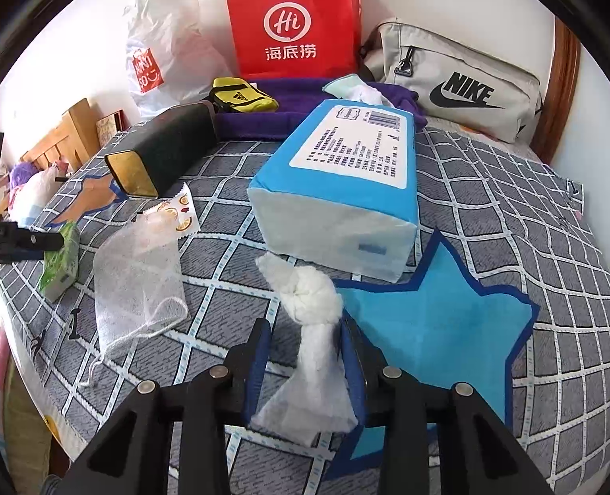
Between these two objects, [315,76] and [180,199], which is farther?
[315,76]

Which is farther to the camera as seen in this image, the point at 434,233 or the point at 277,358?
the point at 434,233

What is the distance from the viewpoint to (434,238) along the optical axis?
0.17 meters

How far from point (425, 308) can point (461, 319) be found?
0.082 ft

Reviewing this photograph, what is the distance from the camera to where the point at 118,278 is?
15.4 cm

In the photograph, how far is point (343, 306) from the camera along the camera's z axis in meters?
0.13

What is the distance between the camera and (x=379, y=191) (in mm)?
113

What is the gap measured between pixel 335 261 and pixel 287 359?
2.48 inches

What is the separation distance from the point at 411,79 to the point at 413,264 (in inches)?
13.94

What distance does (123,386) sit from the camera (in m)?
0.10

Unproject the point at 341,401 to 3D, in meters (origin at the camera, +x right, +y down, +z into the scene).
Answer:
(0.017, 0.073, 0.098)

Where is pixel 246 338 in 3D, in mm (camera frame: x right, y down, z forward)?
(-32, 49, 125)

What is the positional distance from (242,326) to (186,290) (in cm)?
4.9

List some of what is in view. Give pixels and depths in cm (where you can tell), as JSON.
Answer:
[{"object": "blue tissue package", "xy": [339, 192], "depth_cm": 11.4}, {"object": "blue star", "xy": [439, 331], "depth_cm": 11.7}, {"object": "mesh bag", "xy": [137, 263]}, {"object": "knotted white tissue", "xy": [314, 331], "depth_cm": 11.2}, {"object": "fruit-printed sachet", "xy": [179, 212], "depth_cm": 19.1}]

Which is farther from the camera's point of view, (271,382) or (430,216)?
(430,216)

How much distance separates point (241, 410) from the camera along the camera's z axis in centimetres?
5.8

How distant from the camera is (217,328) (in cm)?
12.8

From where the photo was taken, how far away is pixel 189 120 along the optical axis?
0.718ft
